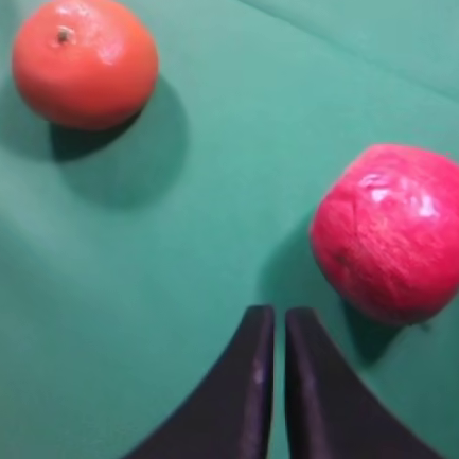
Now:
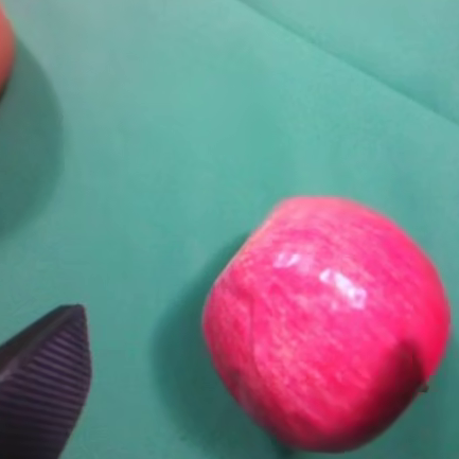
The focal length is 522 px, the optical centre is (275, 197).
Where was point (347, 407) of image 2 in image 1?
[428, 264]
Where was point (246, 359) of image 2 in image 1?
[352, 238]
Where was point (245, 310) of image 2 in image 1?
[348, 206]
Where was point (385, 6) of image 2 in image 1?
[423, 37]
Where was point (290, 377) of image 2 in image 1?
[385, 243]
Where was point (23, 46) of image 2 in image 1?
[159, 74]
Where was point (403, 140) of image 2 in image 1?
[445, 128]
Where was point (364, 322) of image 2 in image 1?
[435, 206]
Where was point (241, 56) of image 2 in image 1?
[318, 74]
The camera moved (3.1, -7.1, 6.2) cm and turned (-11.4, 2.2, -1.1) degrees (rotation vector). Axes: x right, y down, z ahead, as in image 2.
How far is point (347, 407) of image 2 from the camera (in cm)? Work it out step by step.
Match in image 1: (428, 264)
Lens distortion: small
With the camera's turn undone = (428, 264) rotated by (11.4, -2.2, 1.1) degrees = (405, 162)
Parallax in y = 162 - 407 = -245 px
Pixels from centre = 162 - 197 = -35 px
Depth = (focal length * move down - pixels from centre * move ahead) / parallax = (522 * (-7.1) - (-35) * 6.2) / (-245) = (-3706.2 - (-217)) / (-245) = -3489.2 / (-245) = 14.2 cm
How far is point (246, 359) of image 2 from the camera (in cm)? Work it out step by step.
Match in image 1: (352, 238)
Lens distortion: small
With the camera's turn undone = (352, 238) rotated by (11.4, -2.2, 1.1) degrees = (332, 135)
Parallax in y = 135 - 359 = -224 px
Pixels from centre = 135 - 197 = -62 px
Depth = (focal length * move down - pixels from centre * move ahead) / parallax = (522 * (-7.1) - (-62) * 6.2) / (-224) = (-3706.2 - (-384.4)) / (-224) = -3321.8 / (-224) = 14.8 cm
